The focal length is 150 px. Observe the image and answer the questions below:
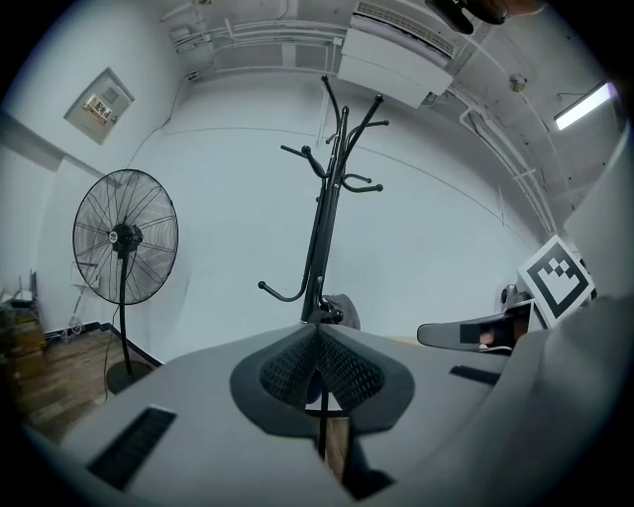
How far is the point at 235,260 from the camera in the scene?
0.89 meters

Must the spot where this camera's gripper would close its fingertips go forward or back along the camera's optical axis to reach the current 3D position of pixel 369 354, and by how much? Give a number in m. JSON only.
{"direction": "back", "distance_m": 0.047}

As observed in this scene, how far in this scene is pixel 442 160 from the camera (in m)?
1.25

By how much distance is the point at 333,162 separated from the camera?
392 millimetres

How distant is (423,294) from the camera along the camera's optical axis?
0.99 meters

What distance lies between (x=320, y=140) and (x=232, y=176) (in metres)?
0.76

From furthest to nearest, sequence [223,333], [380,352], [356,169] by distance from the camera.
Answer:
[356,169]
[223,333]
[380,352]

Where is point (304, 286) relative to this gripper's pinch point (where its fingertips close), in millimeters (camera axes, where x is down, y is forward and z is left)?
(35, 262, 37)

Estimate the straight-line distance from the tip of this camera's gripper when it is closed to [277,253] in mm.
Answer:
849

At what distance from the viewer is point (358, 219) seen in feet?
3.30

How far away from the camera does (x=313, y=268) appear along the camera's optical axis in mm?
364

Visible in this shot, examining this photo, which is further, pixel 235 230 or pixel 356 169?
pixel 356 169

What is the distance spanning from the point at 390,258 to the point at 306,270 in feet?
2.72

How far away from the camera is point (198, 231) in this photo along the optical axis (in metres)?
0.88

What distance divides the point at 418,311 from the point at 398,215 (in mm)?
754

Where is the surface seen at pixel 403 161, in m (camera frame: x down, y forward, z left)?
(-0.844, 1.159, -0.817)

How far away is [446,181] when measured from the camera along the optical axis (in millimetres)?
1219

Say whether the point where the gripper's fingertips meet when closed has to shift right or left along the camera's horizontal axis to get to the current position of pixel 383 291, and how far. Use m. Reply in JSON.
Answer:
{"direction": "right", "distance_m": 0.453}

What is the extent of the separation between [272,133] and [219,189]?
2.159 ft

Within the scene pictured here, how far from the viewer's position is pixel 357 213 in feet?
3.32

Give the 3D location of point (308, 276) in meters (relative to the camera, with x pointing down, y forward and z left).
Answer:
(0.062, 0.370, 0.019)

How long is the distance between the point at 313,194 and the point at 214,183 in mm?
753

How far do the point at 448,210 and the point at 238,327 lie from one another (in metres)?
2.03

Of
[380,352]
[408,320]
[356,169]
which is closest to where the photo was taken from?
[380,352]

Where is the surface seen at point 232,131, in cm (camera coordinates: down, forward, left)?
(-107.7, 101.2, 74.6)

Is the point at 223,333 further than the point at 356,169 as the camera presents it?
No

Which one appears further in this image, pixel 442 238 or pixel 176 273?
pixel 442 238
